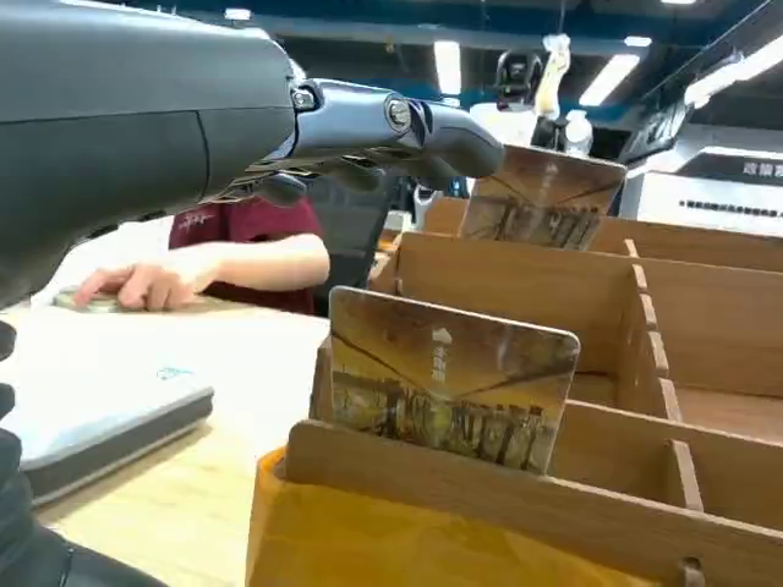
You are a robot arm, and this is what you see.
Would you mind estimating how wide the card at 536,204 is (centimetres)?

About 5.9cm, judging by the image.

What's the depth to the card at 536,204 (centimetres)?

Looks like 23.1cm.

